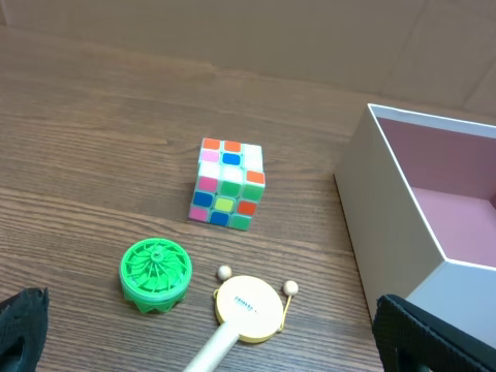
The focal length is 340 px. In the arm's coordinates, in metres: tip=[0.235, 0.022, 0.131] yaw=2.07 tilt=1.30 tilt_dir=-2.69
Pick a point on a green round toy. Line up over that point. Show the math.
Green round toy: at (155, 274)
Where the gripper would land: below the image
Offset right in the image: about -0.022 m
Offset up in the image: about 0.089 m
Image right, in the arm's axes = (cos(yaw), sin(yaw)) = (cos(2.07), sin(2.07)) = (-0.479, 0.878)
Image up, in the arm's axes = (-sin(yaw), cos(yaw)) = (-0.878, -0.479)
Move = offset right * image right + offset up * image up = -0.022 * (-0.479, 0.878) + 0.089 * (-0.878, -0.479) = (-0.068, -0.062) m
New position = tip + move = (0.235, 0.022) + (-0.068, -0.062) = (0.167, -0.040) m
Length of the move = sqrt((-0.068)^2 + (-0.062)^2) = 0.092 m
Lined up to begin with (within 0.02 m)? 0.092 >= 0.02, so no
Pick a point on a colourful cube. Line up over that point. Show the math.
Colourful cube: at (228, 184)
Where the gripper would land: below the image
Offset right in the image: about 0.027 m
Offset up in the image: about 0.157 m
Image right, in the arm's axes = (cos(yaw), sin(yaw)) = (cos(2.07), sin(2.07)) = (-0.479, 0.878)
Image up, in the arm's axes = (-sin(yaw), cos(yaw)) = (-0.878, -0.479)
Move = offset right * image right + offset up * image up = 0.027 * (-0.479, 0.878) + 0.157 * (-0.878, -0.479) = (-0.151, -0.051) m
New position = tip + move = (0.235, 0.022) + (-0.151, -0.051) = (0.084, -0.029) m
Length of the move = sqrt((-0.151)^2 + (-0.051)^2) = 0.159 m
Lined up to begin with (within 0.02 m)? 0.159 >= 0.02, so no
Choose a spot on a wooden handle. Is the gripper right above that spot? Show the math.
Wooden handle: at (214, 348)
Where the gripper would land: below the image
Offset right in the image: about 0.022 m
Offset up in the image: about 0.042 m
Image right, in the arm's axes = (cos(yaw), sin(yaw)) = (cos(2.07), sin(2.07)) = (-0.479, 0.878)
Image up, in the arm's axes = (-sin(yaw), cos(yaw)) = (-0.878, -0.479)
Move = offset right * image right + offset up * image up = 0.022 * (-0.479, 0.878) + 0.042 * (-0.878, -0.479) = (-0.047, -0.001) m
New position = tip + move = (0.235, 0.022) + (-0.047, -0.001) = (0.188, 0.021) m
Length of the move = sqrt((-0.047)^2 + (-0.001)^2) = 0.047 m
Lined up (within 0.02 m)? 0.047 >= 0.02, so no
